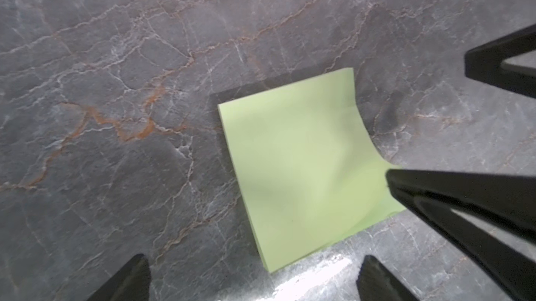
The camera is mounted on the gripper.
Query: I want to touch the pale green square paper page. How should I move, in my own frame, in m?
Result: Right 0.025 meters, then up 0.011 meters, then forward 0.045 meters
